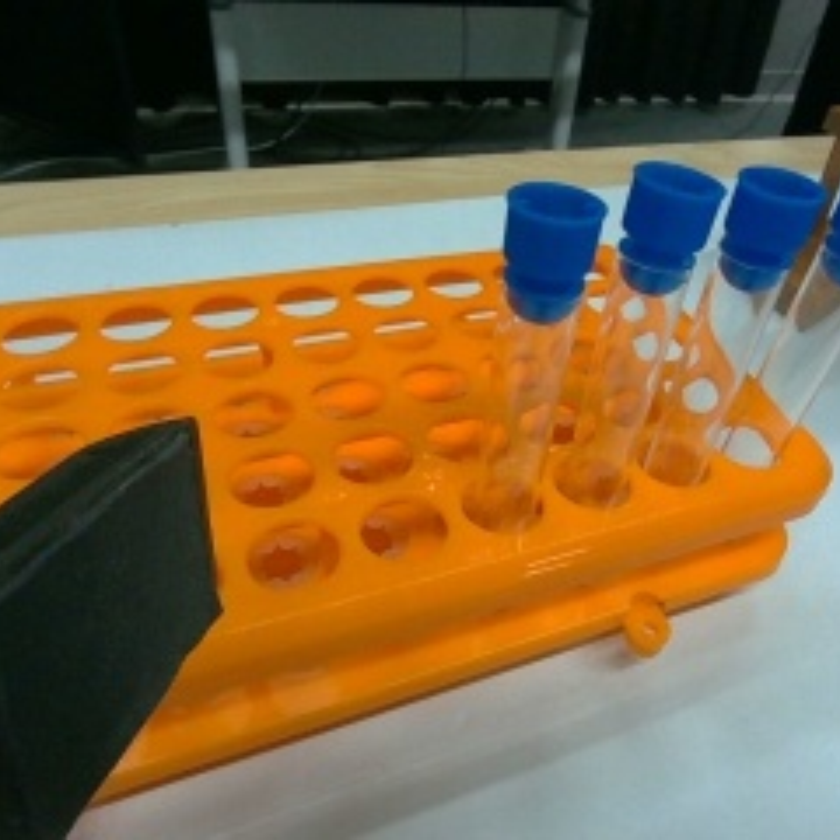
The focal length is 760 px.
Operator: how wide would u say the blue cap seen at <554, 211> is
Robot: approximately 0.6 in
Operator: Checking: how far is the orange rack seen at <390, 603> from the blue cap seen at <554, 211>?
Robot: approximately 3.1 in
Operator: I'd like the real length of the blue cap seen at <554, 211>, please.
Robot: approximately 0.9 in
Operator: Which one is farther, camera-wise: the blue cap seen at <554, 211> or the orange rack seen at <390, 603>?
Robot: the orange rack
